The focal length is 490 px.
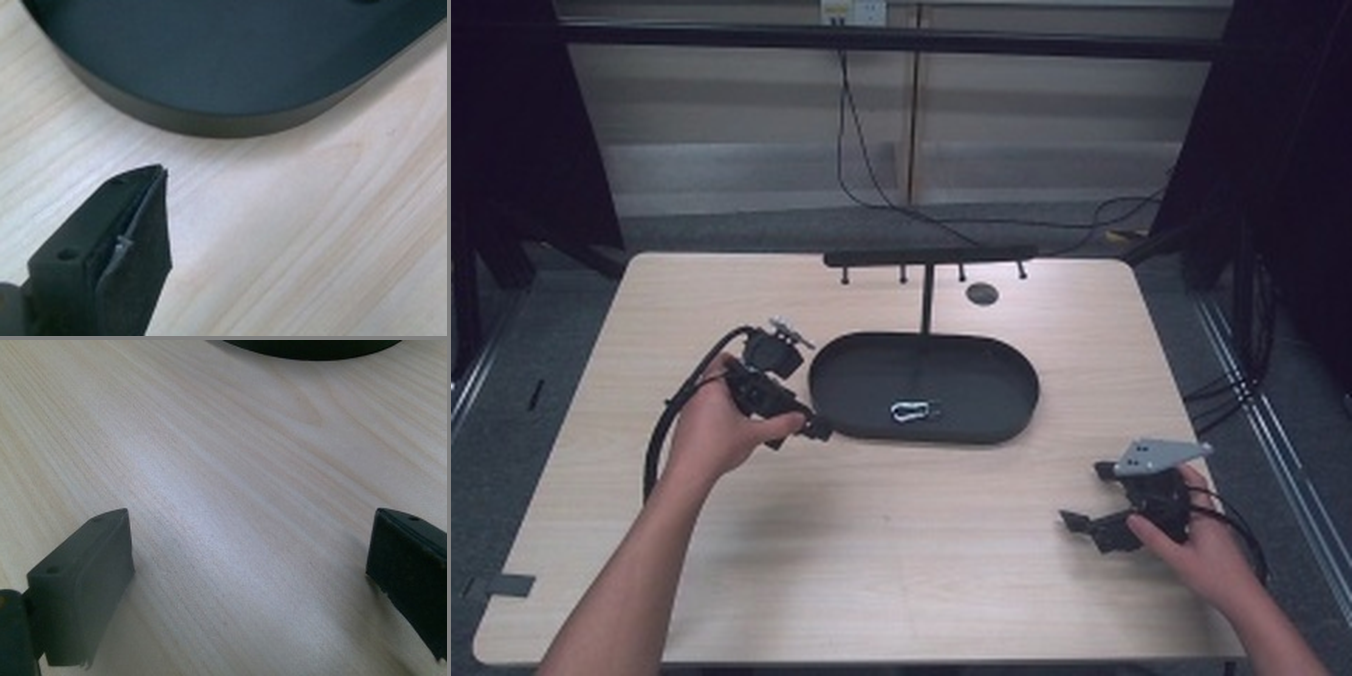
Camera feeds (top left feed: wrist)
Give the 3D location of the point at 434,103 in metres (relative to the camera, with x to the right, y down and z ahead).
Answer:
(0.087, -0.027, 0.194)

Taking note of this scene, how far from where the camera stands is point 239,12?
0.652ft

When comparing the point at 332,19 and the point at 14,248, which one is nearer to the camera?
the point at 14,248

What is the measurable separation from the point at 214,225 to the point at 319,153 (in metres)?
0.049

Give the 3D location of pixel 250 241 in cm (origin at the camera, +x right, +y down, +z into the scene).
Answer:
(1.0, 2.7, 17.9)

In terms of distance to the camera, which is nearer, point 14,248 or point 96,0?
point 14,248

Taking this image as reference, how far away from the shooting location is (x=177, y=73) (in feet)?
0.631

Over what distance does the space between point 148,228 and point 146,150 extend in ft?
0.318

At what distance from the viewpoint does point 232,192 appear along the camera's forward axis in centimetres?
18.3

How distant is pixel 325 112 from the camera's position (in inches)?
7.53

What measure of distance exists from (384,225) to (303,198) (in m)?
0.033

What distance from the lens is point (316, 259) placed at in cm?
17.9

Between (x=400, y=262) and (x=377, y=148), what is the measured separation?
0.146ft

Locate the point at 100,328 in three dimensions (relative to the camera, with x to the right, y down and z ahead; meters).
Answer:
(-0.017, 0.022, 0.071)

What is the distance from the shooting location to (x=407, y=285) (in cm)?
17.8

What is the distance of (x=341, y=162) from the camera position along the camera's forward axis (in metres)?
0.187

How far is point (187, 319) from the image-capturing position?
173 mm

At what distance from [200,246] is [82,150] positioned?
0.055 meters

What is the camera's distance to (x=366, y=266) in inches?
7.04

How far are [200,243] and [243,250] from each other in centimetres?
1.6
